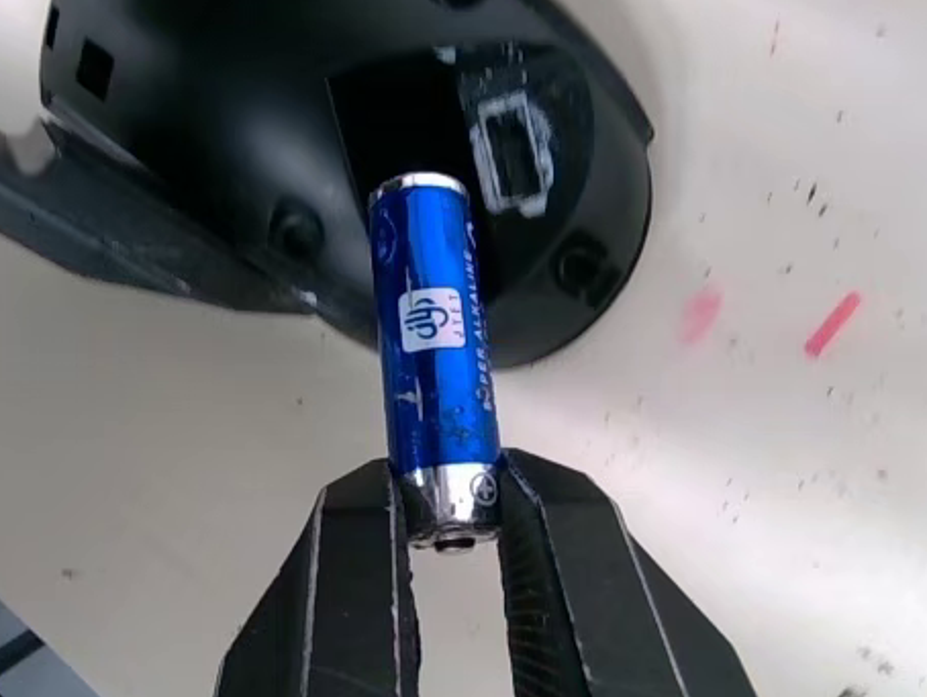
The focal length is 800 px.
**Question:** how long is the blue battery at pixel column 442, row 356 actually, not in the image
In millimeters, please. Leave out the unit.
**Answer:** 47

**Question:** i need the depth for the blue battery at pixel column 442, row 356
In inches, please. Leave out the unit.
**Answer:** 4

